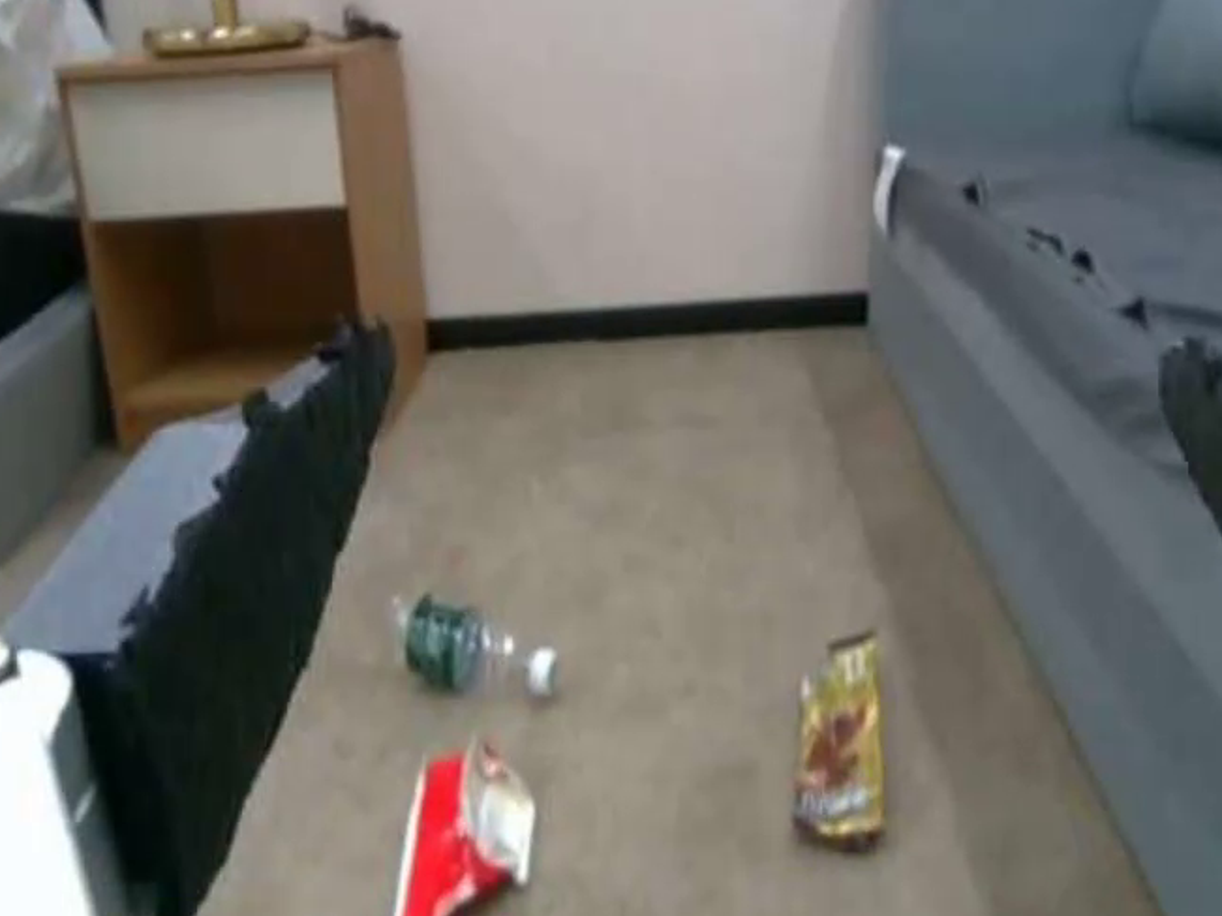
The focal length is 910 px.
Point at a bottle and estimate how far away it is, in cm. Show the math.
Location: (458, 654)
Endpoints: (396, 632), (554, 675)
Apparent size = √((554 - 396)² + (675 - 632)²) = 164 px
Real size ≈ 16.0 cm
Distance = focal length · real size / apparent size = 910 · 16.0 / 164 = 88.8 cm
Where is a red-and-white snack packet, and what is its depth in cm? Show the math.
Location: (470, 828)
Endpoints: (405, 842), (529, 859)
Apparent size = √((529 - 405)² + (859 - 842)²) = 125 px
Real size ≈ 10.0 cm
Distance = focal length · real size / apparent size = 910 · 10.0 / 125 = 72.8 cm
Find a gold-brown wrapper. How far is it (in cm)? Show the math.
Location: (840, 785)
Endpoints: (800, 741), (881, 741)
Apparent size = 881 - 800 = 81 px
Real size ≈ 7.0 cm
Distance = focal length · real size / apparent size = 910 · 7.0 / 81 = 78.6 cm
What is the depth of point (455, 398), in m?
1.50
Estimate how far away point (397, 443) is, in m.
1.36
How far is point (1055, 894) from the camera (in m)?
0.68
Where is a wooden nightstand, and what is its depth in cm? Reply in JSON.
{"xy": [244, 181], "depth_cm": 127.7}
